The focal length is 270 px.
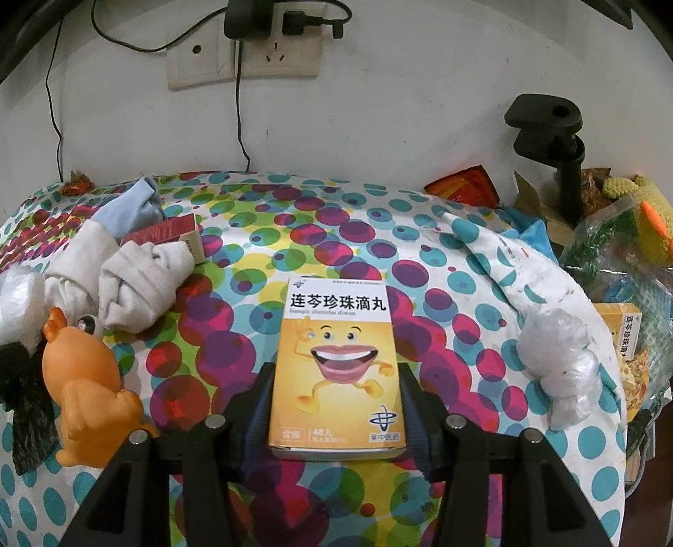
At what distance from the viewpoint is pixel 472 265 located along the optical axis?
210 millimetres

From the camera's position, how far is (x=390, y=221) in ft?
0.800

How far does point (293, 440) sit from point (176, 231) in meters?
0.153

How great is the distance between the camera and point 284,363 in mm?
108

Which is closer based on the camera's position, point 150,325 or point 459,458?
point 459,458

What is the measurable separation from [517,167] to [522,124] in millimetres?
83

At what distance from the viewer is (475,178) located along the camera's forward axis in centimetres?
26.5

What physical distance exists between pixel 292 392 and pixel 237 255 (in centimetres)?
12.6

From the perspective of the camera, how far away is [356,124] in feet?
0.838

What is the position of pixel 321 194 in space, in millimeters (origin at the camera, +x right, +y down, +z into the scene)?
(-15, -80, 268)

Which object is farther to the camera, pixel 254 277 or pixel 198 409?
pixel 254 277

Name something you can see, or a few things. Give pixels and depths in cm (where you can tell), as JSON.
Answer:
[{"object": "knitted toy", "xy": [650, 220]}, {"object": "black clamp", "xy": [557, 140]}, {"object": "yellow medicine box", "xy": [337, 367], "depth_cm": 10.7}]

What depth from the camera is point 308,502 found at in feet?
0.281

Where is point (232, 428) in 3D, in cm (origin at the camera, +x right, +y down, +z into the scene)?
(-3.3, 4.8, 7.1)

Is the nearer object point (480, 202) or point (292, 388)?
point (292, 388)

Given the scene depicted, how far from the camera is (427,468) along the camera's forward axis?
0.063 meters

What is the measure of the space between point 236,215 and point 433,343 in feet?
0.637

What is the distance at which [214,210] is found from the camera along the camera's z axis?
0.780 ft
